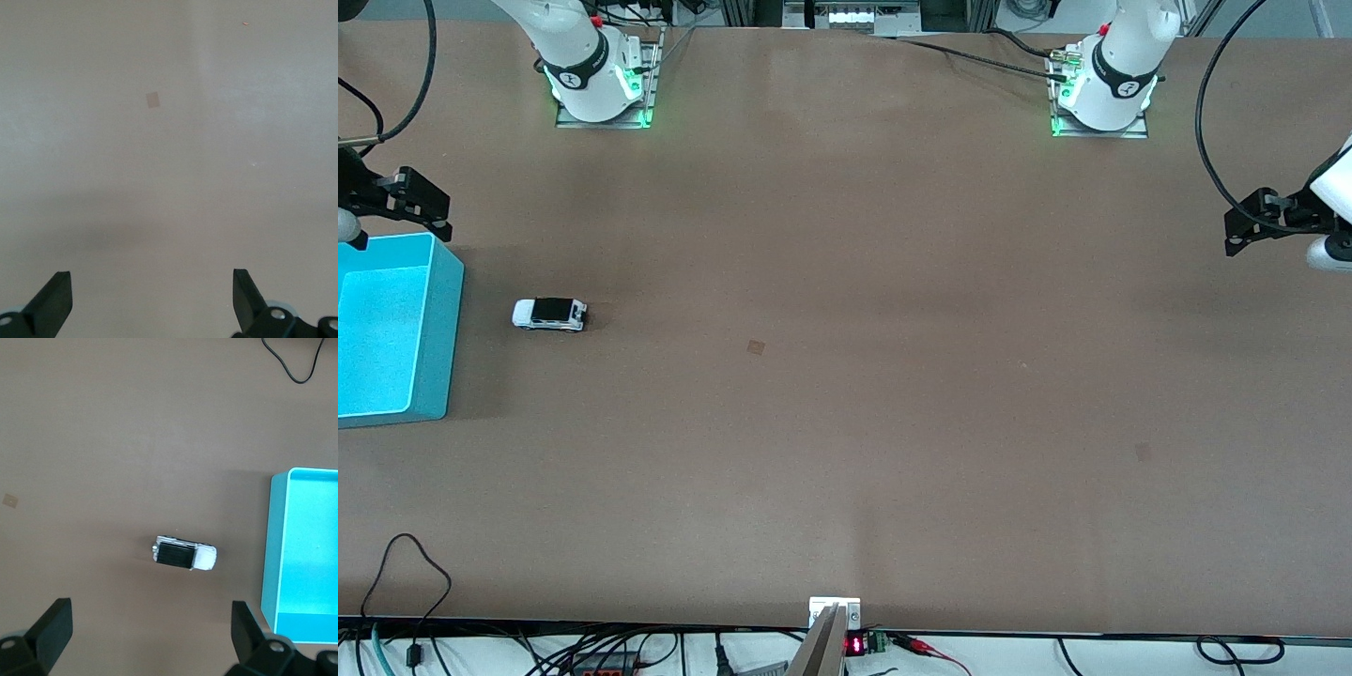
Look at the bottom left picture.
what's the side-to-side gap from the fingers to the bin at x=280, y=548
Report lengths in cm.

From here, 21.0 centimetres to the right.

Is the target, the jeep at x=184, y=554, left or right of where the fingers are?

Right, no doubt.

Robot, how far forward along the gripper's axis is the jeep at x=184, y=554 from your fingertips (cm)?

35.1 centimetres more.

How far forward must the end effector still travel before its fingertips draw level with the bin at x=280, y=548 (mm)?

324 millimetres ahead.

